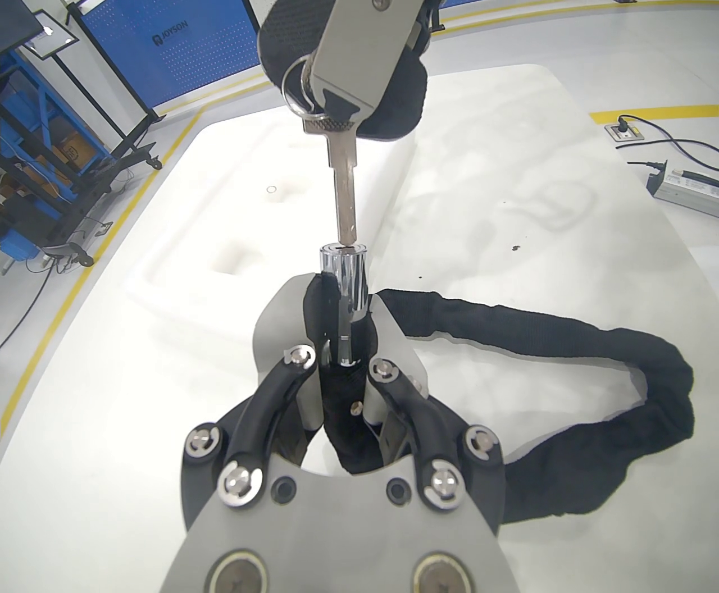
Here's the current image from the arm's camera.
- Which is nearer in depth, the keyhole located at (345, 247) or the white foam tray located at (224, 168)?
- Of the keyhole located at (345, 247) and the white foam tray located at (224, 168), nearest the camera position is the keyhole.
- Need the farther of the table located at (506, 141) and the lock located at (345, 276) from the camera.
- Comparing the lock located at (345, 276) and the table located at (506, 141), the more distant object is the table.
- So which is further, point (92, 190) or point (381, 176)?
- Between point (92, 190) and point (381, 176), the one lying at greater depth is point (92, 190).
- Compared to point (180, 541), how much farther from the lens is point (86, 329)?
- The difference in camera distance, point (86, 329) minus point (180, 541), is 127 millimetres.
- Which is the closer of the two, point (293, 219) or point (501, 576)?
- The nearer to the camera, of point (293, 219) and point (501, 576), is point (501, 576).
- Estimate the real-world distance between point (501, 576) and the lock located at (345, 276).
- Going straight from point (501, 576) to the lock located at (345, 276) covers 94 millimetres.
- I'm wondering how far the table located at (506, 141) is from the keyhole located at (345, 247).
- Measured point to point, the keyhole located at (345, 247) and the table located at (506, 141) are 293 millimetres apart.
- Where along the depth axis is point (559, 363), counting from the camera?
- The camera is separated from point (559, 363) by 164 millimetres.
